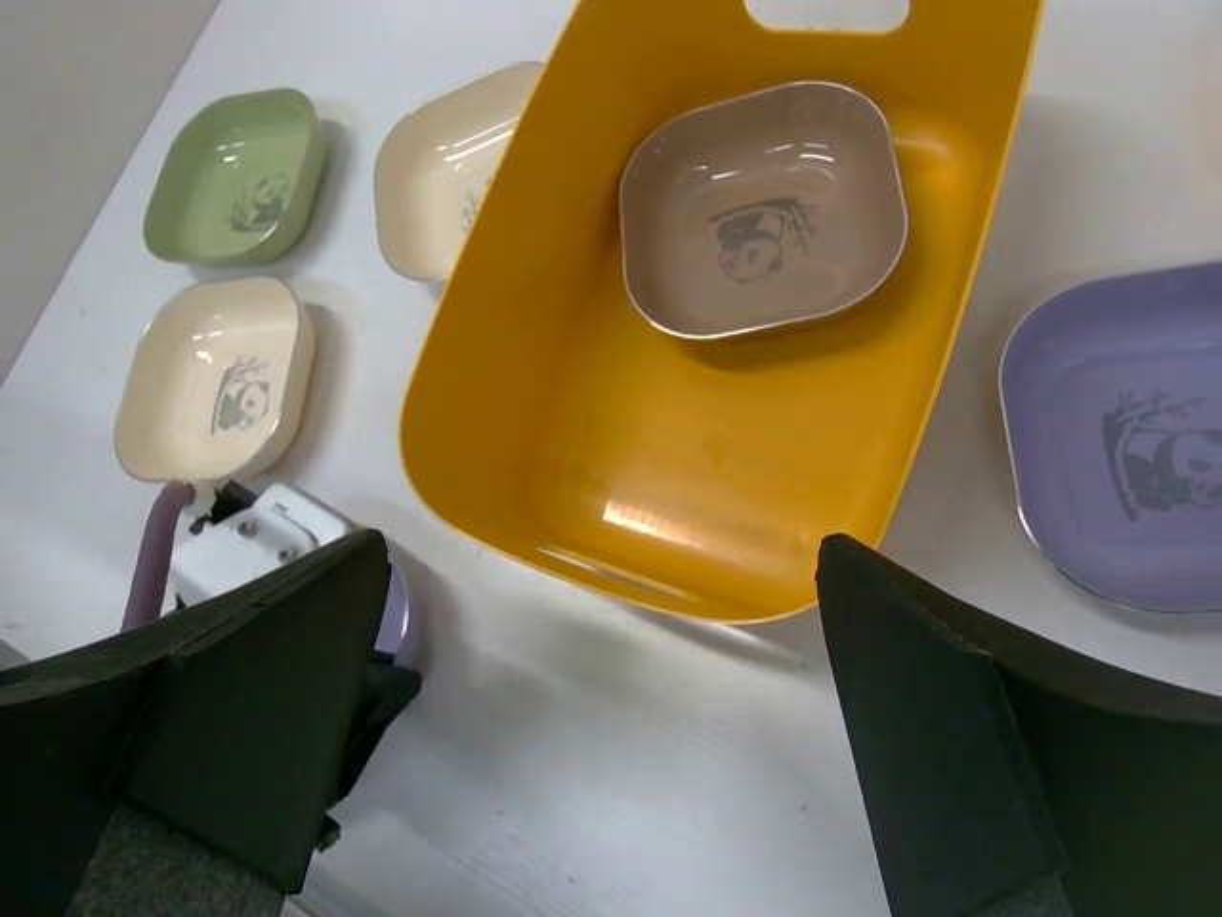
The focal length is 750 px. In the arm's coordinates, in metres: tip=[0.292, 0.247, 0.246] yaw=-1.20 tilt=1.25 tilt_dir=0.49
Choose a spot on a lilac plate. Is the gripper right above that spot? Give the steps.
Lilac plate: pixel (1114, 367)
Spot straight below the gripper: (735, 624)
Error right in the picture ≈ 0.157 m
Error up in the picture ≈ 0.119 m
Picture right, in the arm's axes = (cos(yaw), sin(yaw)) = (cos(-1.20), sin(-1.20)) = (0.362, -0.932)
Picture up, in the arm's axes = (-sin(yaw), cos(yaw)) = (0.932, 0.362)
Move = error right × picture right + error up × picture up = 0.157 × (0.362, -0.932) + 0.119 × (0.932, 0.362) = (0.168, -0.103) m
Target = tip + move = (0.292, 0.247) + (0.168, -0.103) = (0.460, 0.144) m
Distance to move = √(0.168² + (-0.103)²) = 0.197 m
Lined up (within 0.02 m)? 0.197 ≥ 0.02, so no
